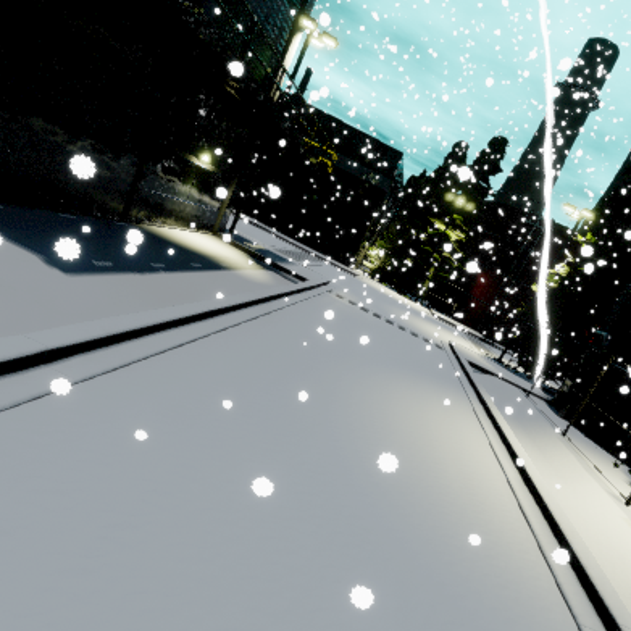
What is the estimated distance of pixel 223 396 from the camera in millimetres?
7642

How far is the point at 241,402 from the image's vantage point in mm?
7695

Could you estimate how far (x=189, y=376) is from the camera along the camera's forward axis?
782cm

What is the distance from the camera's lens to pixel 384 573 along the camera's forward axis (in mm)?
4917

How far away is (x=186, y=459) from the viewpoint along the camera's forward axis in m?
5.54

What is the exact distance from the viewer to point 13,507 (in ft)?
12.8

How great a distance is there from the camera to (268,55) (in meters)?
23.1

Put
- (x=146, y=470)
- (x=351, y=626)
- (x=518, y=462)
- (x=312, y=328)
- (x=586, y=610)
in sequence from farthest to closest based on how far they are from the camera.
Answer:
(x=312, y=328), (x=518, y=462), (x=586, y=610), (x=146, y=470), (x=351, y=626)

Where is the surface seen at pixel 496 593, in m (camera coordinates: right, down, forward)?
(2.10, 3.23, 5.41)

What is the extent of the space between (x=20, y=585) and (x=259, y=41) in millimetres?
21905

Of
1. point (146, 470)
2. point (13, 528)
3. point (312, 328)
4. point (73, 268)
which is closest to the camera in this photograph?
point (13, 528)

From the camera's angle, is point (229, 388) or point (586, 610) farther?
point (229, 388)

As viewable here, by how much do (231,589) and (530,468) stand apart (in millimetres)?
8137

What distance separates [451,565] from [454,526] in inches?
42.1

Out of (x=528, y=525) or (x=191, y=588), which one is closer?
(x=191, y=588)

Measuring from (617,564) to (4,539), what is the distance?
9128 millimetres

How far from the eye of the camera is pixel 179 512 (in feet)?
15.1

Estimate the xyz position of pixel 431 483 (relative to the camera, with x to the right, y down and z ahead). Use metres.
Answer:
(1.86, 2.70, 7.80)

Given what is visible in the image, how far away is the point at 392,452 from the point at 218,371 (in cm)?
317

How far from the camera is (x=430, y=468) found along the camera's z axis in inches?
331

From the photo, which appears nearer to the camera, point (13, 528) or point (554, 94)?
point (13, 528)

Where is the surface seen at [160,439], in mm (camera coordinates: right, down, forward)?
(-1669, 1398, 5696)

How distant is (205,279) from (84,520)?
40.3 ft
